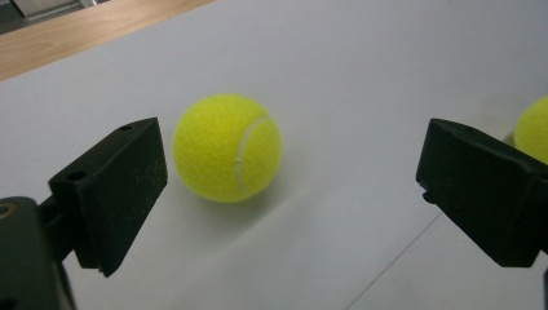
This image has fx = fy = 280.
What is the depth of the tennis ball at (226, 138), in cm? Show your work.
Actual span: about 6.1 cm
Edges: (226, 94), (226, 202)
Span in pixels = 202 - 94 = 108 px
Depth = focal length * actual span / span in pixels = 280 * 6.1 / 108 = 15.8 cm
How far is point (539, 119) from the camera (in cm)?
19.1
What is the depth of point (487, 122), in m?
0.24
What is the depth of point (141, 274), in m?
0.16
